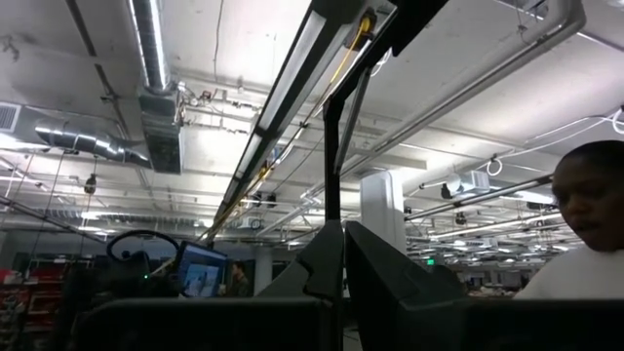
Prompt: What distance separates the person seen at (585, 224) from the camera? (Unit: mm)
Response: 687

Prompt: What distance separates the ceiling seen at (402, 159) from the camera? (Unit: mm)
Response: 4545

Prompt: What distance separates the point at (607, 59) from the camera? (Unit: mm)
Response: 2670

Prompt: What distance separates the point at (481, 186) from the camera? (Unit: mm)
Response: 4803

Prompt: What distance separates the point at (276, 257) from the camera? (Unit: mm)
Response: 5470

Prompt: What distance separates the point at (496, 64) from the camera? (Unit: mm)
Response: 2463

